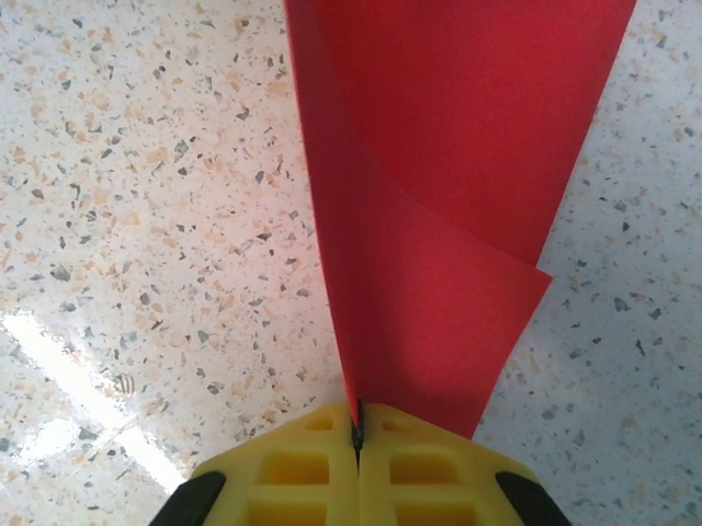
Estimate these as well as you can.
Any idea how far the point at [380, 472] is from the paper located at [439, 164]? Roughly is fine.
Just about 8 cm.
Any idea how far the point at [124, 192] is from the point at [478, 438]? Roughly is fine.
Just about 11 cm.
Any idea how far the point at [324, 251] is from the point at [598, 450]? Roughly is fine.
Just about 8 cm.
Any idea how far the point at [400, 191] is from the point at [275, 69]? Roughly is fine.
Just about 5 cm.
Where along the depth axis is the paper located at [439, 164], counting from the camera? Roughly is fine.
It's 11 cm away.
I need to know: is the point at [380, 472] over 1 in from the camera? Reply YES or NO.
YES
